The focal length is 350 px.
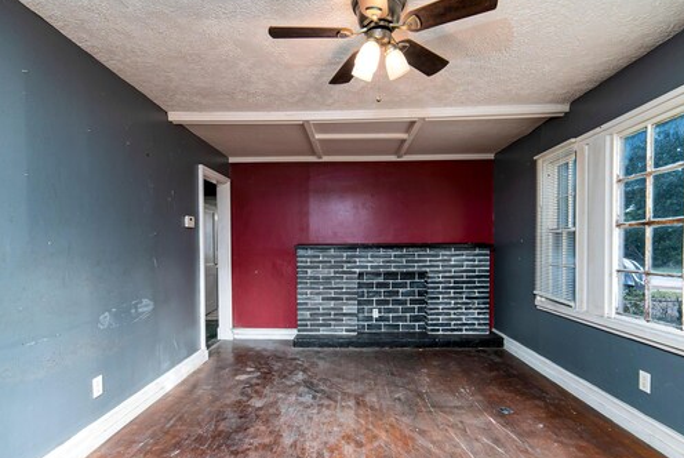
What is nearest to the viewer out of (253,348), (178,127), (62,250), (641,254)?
(62,250)

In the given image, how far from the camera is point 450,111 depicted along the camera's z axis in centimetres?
320

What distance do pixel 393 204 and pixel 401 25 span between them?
10.6 feet

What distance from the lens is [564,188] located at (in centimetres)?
332

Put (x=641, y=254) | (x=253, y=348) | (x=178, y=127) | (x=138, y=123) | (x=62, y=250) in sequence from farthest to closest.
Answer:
1. (x=253, y=348)
2. (x=178, y=127)
3. (x=138, y=123)
4. (x=641, y=254)
5. (x=62, y=250)

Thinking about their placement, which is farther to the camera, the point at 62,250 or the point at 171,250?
the point at 171,250

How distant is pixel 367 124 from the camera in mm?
3614

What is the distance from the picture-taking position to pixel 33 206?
1.86 m

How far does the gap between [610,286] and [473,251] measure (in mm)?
1975

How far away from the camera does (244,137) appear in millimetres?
3930

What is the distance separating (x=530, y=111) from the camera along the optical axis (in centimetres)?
319

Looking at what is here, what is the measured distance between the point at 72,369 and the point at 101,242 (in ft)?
2.62

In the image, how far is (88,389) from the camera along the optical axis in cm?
216

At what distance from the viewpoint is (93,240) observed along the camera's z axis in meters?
2.28

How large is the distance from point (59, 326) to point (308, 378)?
80.2 inches

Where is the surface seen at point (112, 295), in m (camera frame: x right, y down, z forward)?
(-1.59, 0.47, 2.43)

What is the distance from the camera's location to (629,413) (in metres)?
2.30

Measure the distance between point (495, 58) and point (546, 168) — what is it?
164 cm

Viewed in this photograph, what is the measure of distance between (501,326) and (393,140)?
266 centimetres

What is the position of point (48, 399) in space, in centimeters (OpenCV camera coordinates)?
(-159, 93, 186)

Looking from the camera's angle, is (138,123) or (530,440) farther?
(138,123)

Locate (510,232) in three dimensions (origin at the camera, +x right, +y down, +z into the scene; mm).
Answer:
(2021, 58, 4254)
